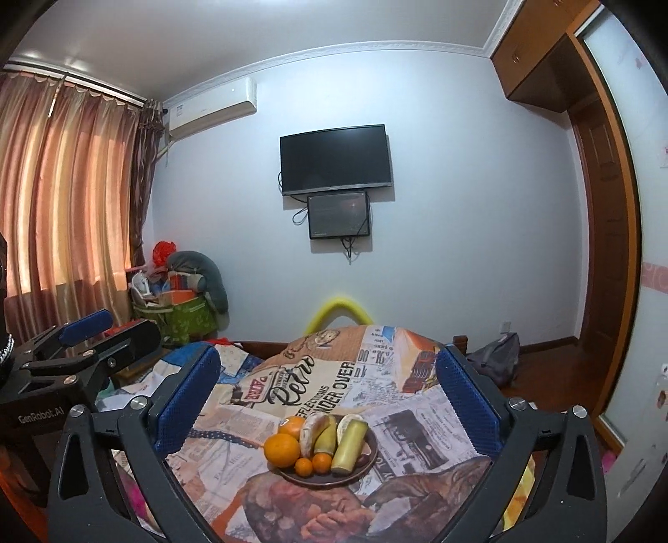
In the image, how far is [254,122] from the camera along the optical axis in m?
1.705

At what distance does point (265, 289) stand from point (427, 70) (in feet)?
6.963

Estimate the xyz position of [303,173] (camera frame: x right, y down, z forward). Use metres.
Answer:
(-0.152, -0.690, 1.625)

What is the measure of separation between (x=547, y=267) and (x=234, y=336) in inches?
101.12

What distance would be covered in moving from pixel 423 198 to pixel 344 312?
3.094 feet

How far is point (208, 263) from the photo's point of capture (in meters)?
1.788

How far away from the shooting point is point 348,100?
61.03 inches

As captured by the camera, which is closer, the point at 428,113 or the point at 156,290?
the point at 428,113

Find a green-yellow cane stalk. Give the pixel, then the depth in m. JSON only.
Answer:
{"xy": [349, 446], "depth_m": 0.363}

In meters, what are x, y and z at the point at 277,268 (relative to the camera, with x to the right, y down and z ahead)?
(-0.353, -0.063, 1.828)

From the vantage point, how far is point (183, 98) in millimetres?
1740

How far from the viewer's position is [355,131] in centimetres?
152.2

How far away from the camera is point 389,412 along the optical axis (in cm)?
49.8

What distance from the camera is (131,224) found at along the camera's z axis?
5.628 feet

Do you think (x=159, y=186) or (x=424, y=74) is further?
(x=159, y=186)

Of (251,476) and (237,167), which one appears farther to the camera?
(237,167)

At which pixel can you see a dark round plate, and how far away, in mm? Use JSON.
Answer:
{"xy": [332, 481], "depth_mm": 312}

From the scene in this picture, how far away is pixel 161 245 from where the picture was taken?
192.8cm

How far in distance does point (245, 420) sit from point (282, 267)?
55.05 inches
